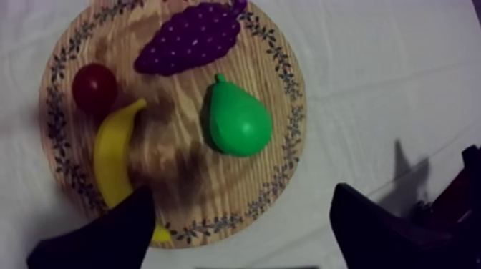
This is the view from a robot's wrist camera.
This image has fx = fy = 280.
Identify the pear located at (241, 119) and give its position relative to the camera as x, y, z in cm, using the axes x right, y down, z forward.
(0.1, -1.7, 27.8)
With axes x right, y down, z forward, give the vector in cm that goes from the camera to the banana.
(-12.7, -0.6, 26.3)
